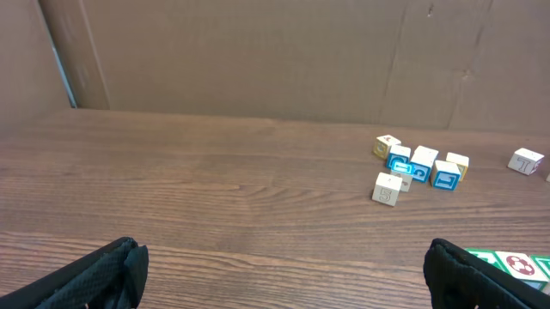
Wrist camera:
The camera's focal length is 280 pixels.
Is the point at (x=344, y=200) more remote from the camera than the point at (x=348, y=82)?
No
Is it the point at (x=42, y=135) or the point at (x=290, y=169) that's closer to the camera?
The point at (x=290, y=169)
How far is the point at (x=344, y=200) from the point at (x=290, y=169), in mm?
101 millimeters
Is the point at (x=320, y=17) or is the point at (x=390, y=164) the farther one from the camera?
The point at (x=320, y=17)
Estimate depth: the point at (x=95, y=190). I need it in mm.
385 millimeters
